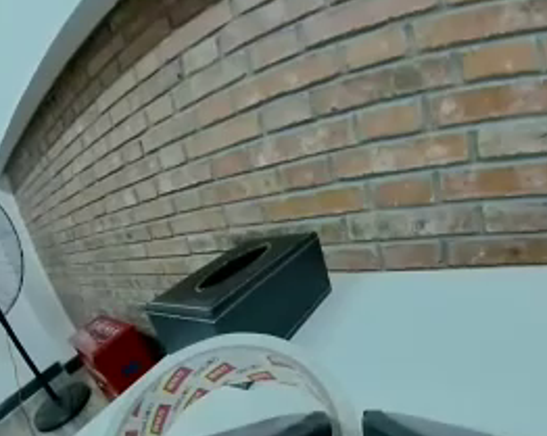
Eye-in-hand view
Figure out whether pixel column 355, row 357 or pixel column 80, row 255 is nearer the camera.
Out of pixel column 80, row 255 and pixel column 355, row 357, closest to the camera is pixel column 355, row 357.
Which of pixel column 360, row 240 and pixel column 489, row 424 is the camera farther from?
Looking at pixel column 360, row 240 and pixel column 489, row 424, the one further back is pixel column 360, row 240.
quick q: pixel column 140, row 295 under 60 centimetres from the cam?
No.
What's the camera depth reading for pixel column 276, row 36?
Pixel column 276, row 36 lies at roughly 56.9 centimetres from the camera.
